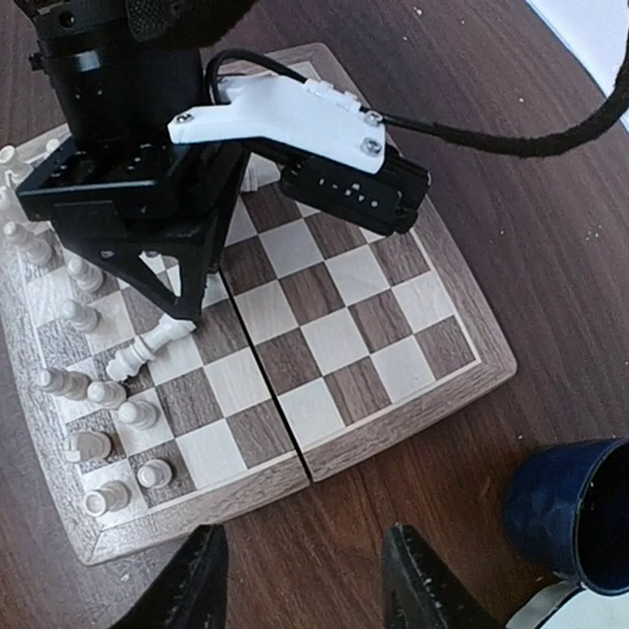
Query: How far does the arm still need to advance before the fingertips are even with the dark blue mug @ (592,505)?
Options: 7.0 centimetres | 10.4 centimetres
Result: 10.4 centimetres
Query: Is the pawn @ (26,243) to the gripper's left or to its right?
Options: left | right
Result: left
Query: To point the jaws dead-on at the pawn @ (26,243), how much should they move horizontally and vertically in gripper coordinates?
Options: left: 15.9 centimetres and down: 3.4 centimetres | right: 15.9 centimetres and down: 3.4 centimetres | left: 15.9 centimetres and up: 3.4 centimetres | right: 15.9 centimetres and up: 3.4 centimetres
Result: left: 15.9 centimetres and up: 3.4 centimetres
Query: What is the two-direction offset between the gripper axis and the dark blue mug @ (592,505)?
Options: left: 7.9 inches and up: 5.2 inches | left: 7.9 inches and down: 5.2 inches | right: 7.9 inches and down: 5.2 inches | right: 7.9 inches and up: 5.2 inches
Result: right: 7.9 inches and down: 5.2 inches
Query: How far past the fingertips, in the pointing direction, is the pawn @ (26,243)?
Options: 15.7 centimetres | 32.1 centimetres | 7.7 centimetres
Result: 15.7 centimetres
